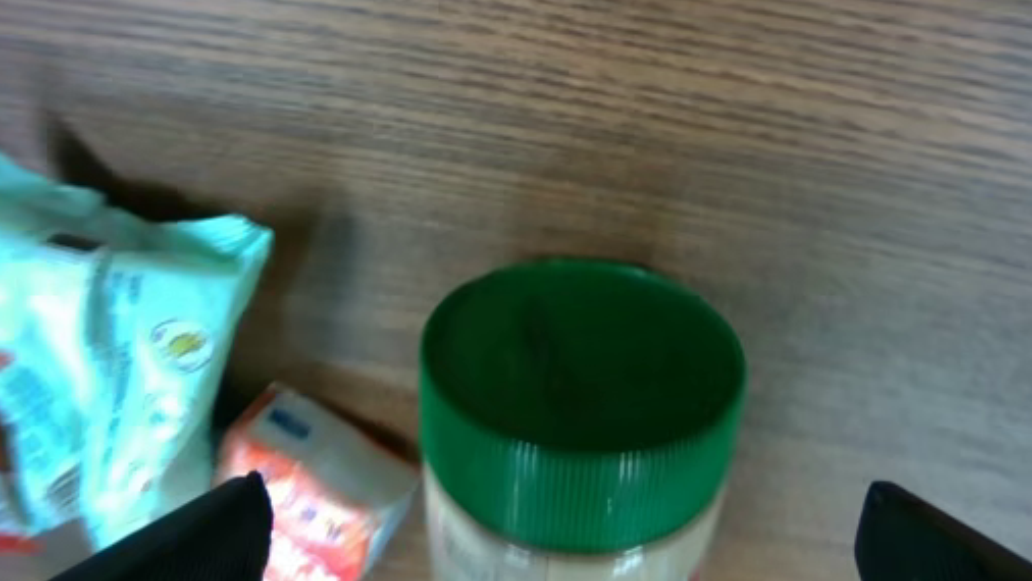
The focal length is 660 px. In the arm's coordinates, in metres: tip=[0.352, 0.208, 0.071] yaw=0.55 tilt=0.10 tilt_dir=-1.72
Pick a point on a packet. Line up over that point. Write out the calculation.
Packet: at (100, 294)
Going straight down, the gripper lands at: (571, 401)
Offset right in the image ≈ -0.099 m
Offset up in the image ≈ 0.007 m
Image right, in the arm's axes = (cos(yaw), sin(yaw)) = (cos(0.55), sin(0.55)) = (0.853, 0.523)
Image up, in the arm's axes = (-sin(yaw), cos(yaw)) = (-0.523, 0.853)
Move = offset right × image right + offset up × image up = -0.099 × (0.853, 0.523) + 0.007 × (-0.523, 0.853) = (-0.088, -0.046) m
Goal = tip + move = (0.352, 0.208) + (-0.088, -0.046) = (0.264, 0.162) m
Length of the move = √((-0.088)² + (-0.046)²) = 0.099 m
Lined up before moving (within 0.02 m)? 0.099 ≥ 0.02, so no
